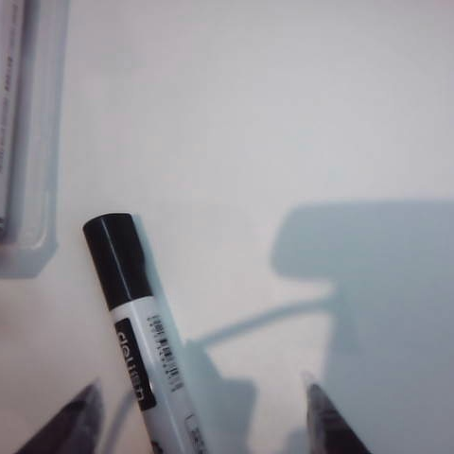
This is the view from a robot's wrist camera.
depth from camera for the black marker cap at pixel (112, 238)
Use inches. 5.6 in
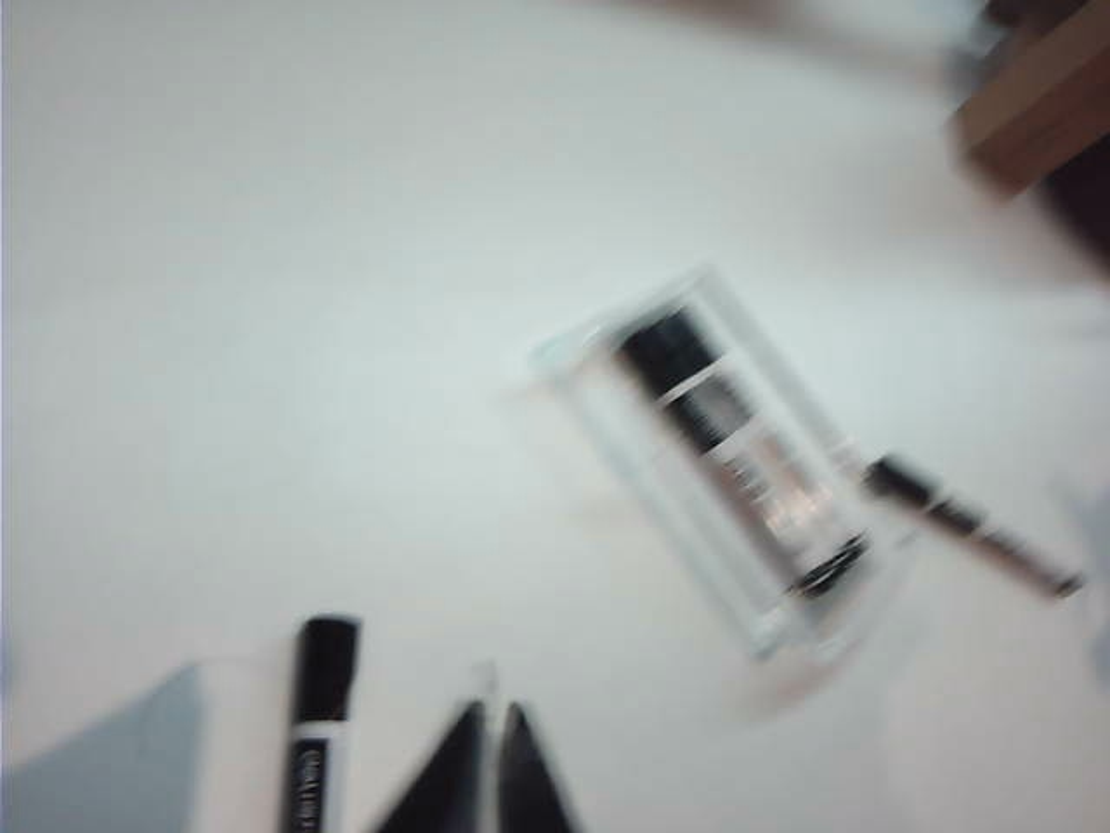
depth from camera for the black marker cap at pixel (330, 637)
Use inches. 9.9 in
